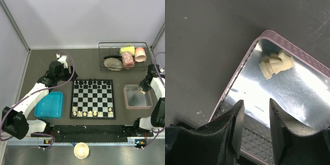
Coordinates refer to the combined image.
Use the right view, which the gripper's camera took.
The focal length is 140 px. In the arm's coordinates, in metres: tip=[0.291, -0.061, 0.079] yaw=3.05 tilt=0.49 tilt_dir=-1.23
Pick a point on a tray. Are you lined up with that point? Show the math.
Tray: at (311, 65)
Going straight down, the gripper lands at: (266, 80)
Offset right in the picture ≈ 0.053 m
Offset up in the picture ≈ 0.041 m
Picture right, in the arm's axes = (cos(yaw), sin(yaw)) = (cos(3.05), sin(3.05)) = (-0.996, 0.091)
Picture up, in the arm's axes = (-sin(yaw), cos(yaw)) = (-0.091, -0.996)
Move = offset right × picture right + offset up × picture up = 0.053 × (-0.996, 0.091) + 0.041 × (-0.091, -0.996) = (-0.057, -0.036) m
New position = tip + move = (0.291, -0.061) + (-0.057, -0.036) = (0.234, -0.097) m
Distance to move = √((-0.057)² + (-0.036)²) = 0.067 m
Lined up (within 0.02 m)? 0.067 ≥ 0.02, so no
